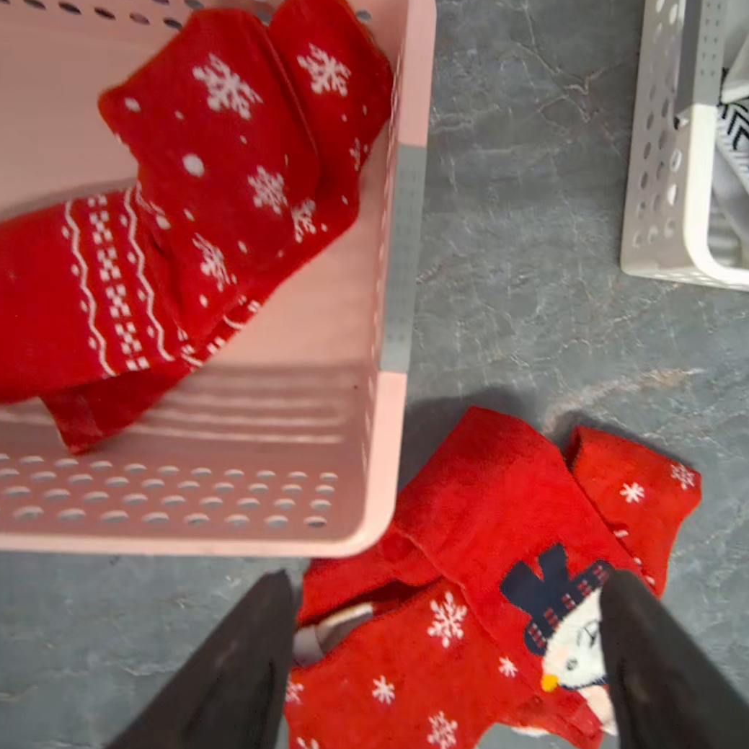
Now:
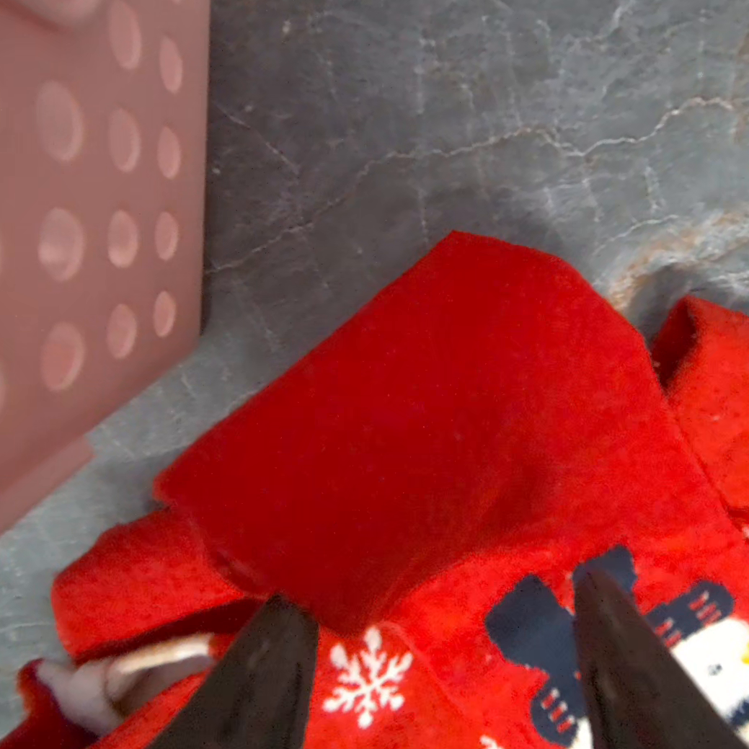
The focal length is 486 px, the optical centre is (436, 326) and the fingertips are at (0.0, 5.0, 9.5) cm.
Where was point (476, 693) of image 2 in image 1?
[498, 626]
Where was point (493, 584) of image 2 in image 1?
[503, 566]
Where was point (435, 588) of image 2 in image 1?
[477, 567]
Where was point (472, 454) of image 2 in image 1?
[488, 503]
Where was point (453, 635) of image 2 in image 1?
[486, 593]
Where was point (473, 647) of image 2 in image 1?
[496, 600]
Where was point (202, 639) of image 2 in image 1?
[368, 604]
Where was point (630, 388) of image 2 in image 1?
[553, 470]
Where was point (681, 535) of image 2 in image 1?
[585, 537]
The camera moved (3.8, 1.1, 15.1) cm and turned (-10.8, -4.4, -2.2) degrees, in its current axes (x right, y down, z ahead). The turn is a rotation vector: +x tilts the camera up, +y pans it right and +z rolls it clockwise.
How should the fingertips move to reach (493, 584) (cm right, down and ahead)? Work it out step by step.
In image 1: (503, 566)
Lens distortion: small, but non-square pixels can throw off triangulation
Depth by eye ≈ 11.5 cm
Right of the camera ≈ 1.3 cm
Down from the camera ≈ 5.7 cm
Offset = (right, down, depth) − fingertips = (1.3, 5.7, 11.5) − (0.0, 5.0, 9.5) = (1.3, 0.7, 2.0) cm
Between the fingers? maybe
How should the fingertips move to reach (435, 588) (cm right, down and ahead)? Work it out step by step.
In image 1: (477, 567)
Lens distortion: small, but non-square pixels can throw off triangulation
Depth by eye ≈ 11.2 cm
Right of the camera ≈ 0.0 cm
Down from the camera ≈ 5.7 cm
Offset = (right, down, depth) − fingertips = (0.0, 5.7, 11.2) − (0.0, 5.0, 9.5) = (0.0, 0.7, 1.7) cm
Between the fingers? maybe
